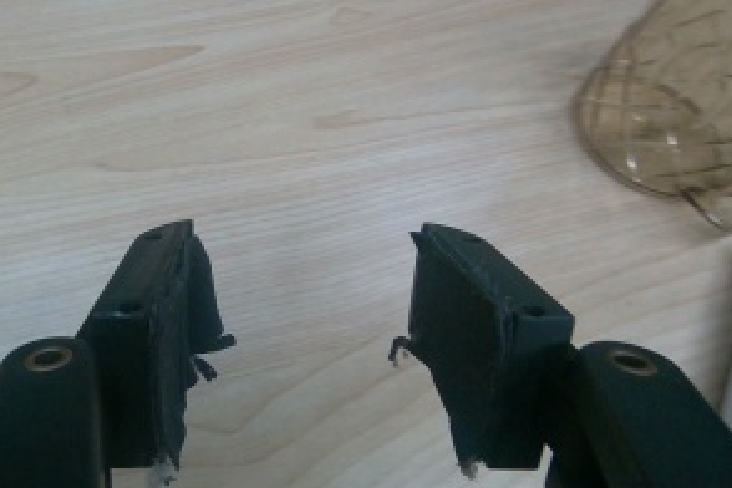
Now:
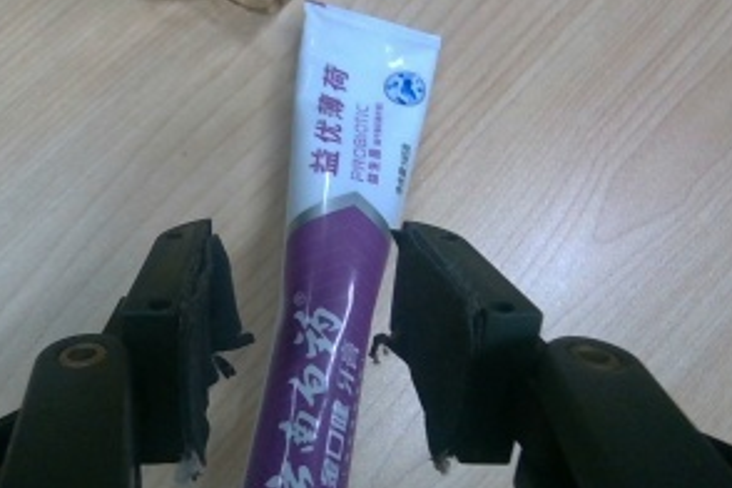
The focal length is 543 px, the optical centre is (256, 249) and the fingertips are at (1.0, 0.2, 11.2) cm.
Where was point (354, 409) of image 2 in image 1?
out of view
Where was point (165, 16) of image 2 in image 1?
[630, 200]
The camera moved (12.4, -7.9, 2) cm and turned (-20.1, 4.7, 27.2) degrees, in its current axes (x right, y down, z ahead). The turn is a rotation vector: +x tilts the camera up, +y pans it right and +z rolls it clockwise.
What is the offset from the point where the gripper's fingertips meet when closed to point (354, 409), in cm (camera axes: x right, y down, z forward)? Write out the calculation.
In image 1: out of view, so can't triangulate
Estimated depth ≈ 14.2 cm
Right of the camera = (x - centre x) * depth / focal length = (354 - 256) * 14.2 / 543 = 2.6 cm
Down from the camera = (y - centre y) * depth / focal length = (409 - 249) * 14.2 / 543 = 4.2 cm
Offset = (right, down, depth) - fingertips = (2.6, 4.2, 14.2) - (1.0, 0.2, 11.2) = (1.6, 4.0, 3.0) cm
Between the fingers? no
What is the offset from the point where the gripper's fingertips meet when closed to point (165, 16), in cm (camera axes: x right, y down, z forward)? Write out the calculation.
In image 1: (630, 200)
Lens distortion: small
Without the rotation = (630, 200) rotated by (20.1, -4.7, -27.2) degrees = (505, -174)
Shift in x = 505 - 165 = 340 px
Pixels from centre = 505 - 256 = 249 px
Depth = (focal length * move right - pixels from centre * move ahead) / shift = (543 * 12.4 - 249 * 2) / 340 = (6733.2 - 498) / 340 = 6235.2 / 340 = 18.3 cm
Right of the camera = (x - centre x) * depth / focal length = (165 - 256) * 18.3 / 543 = -3.1 cm
Down from the camera = (y - centre y) * depth / focal length = (16 - 249) * 18.3 / 543 = -7.9 cm
Offset = (right, down, depth) - fingertips = (-3.1, -7.9, 18.3) - (1.0, 0.2, 11.2) = (-4.1, -8.1, 7.1) cm
Between the fingers? no
